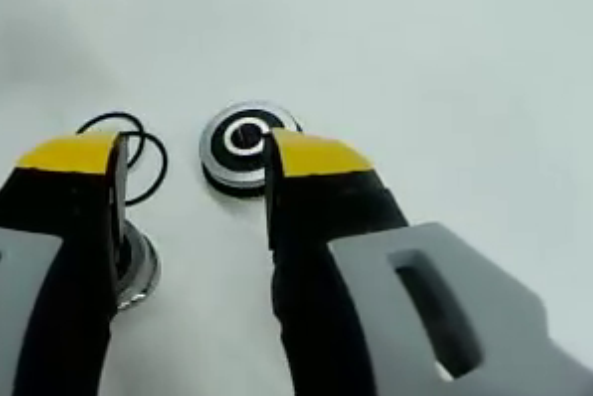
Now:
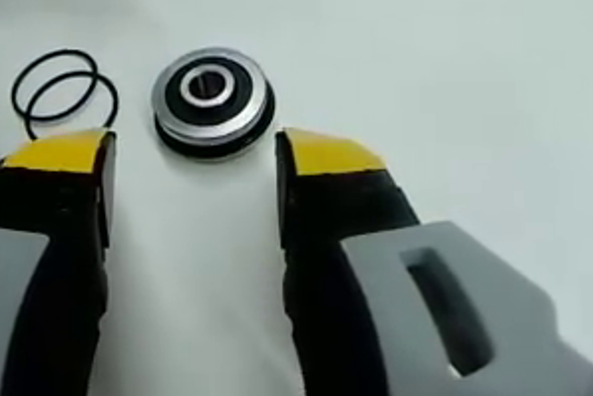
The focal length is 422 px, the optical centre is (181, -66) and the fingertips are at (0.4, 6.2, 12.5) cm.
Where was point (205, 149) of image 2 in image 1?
[247, 190]
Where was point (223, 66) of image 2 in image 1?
[259, 118]
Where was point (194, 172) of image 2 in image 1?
[237, 210]
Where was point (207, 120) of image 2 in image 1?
[249, 166]
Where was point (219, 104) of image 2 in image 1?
[259, 152]
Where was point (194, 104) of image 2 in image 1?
[237, 153]
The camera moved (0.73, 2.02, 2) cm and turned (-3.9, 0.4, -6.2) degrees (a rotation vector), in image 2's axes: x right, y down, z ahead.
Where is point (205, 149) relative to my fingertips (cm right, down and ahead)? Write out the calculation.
In image 1: (247, 190)
Lens distortion: too large to triangulate
Depth by eye: about 13.1 cm
Right of the camera: about 0.8 cm
Down from the camera: about 7.4 cm
Offset = (right, down, depth) - fingertips = (0.8, 7.4, 13.1) - (0.4, 6.2, 12.5) = (0.4, 1.2, 0.6) cm
Between the fingers? maybe
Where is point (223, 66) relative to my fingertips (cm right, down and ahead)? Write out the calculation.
In image 1: (259, 118)
Lens distortion: too large to triangulate
Depth by eye: about 15.0 cm
Right of the camera: about 1.6 cm
Down from the camera: about 4.9 cm
Offset = (right, down, depth) - fingertips = (1.6, 4.9, 15.0) - (0.4, 6.2, 12.5) = (1.2, -1.3, 2.5) cm
Between the fingers? no
